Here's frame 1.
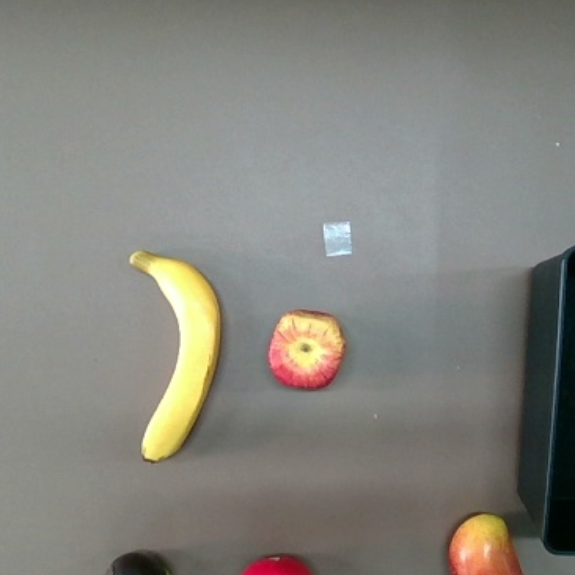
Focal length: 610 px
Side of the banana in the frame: left.
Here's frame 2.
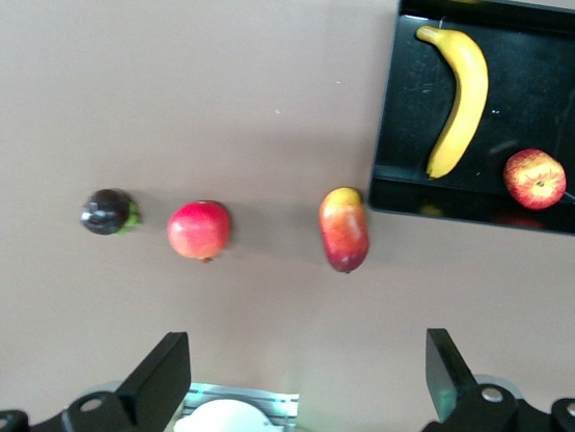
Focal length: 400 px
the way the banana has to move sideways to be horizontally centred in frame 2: left.
